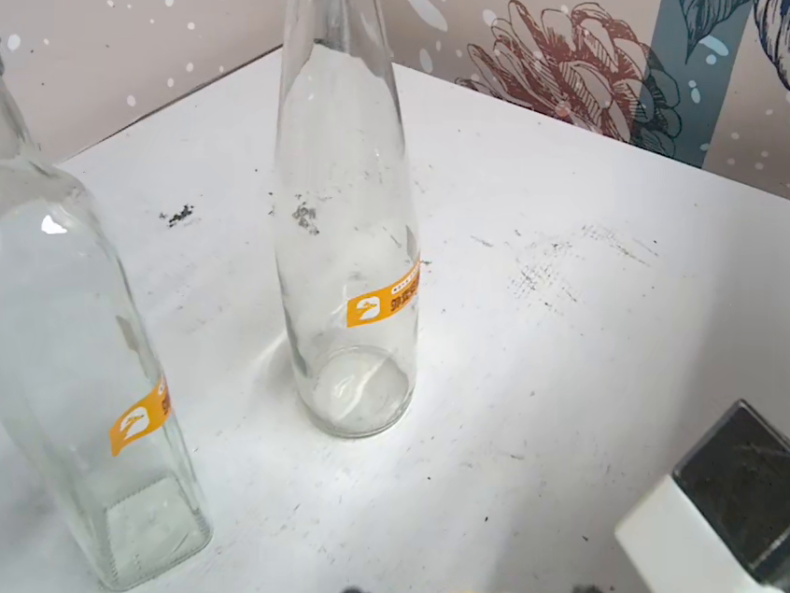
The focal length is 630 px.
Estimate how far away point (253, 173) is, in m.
0.579
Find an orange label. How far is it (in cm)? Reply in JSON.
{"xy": [382, 303], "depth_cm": 31.7}
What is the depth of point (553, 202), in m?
0.580
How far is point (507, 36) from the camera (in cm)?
74.1
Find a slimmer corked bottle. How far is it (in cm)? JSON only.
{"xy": [27, 283], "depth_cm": 20.2}
